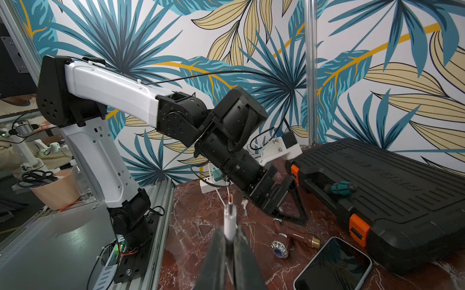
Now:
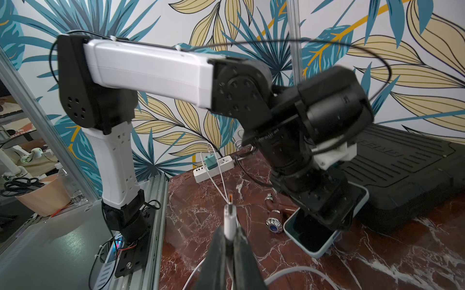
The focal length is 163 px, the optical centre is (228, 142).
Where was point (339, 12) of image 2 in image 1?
[358, 37]
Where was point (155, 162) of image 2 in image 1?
[164, 168]
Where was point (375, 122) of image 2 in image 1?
[391, 150]
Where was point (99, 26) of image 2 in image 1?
[125, 36]
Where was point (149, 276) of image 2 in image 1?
[147, 286]
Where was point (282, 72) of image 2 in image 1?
[296, 90]
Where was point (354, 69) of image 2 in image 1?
[371, 94]
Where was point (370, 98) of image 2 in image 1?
[386, 125]
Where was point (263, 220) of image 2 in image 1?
[268, 242]
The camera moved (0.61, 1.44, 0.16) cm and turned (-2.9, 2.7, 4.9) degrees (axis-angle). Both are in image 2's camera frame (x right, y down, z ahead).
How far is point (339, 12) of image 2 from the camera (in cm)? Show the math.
Match in image 1: (358, 37)
Lens distortion: small, but non-square pixels can throw off triangulation
Depth by eye: about 52.1 cm
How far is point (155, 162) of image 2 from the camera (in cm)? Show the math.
Match in image 1: (164, 168)
Lens distortion: small
With the camera's turn undone = (164, 168) rotated by (2.9, -2.7, -4.9) degrees = (158, 166)
Parallax in y = 166 - 162 = 4 px, too small to triangulate
Depth by eye: about 73.7 cm
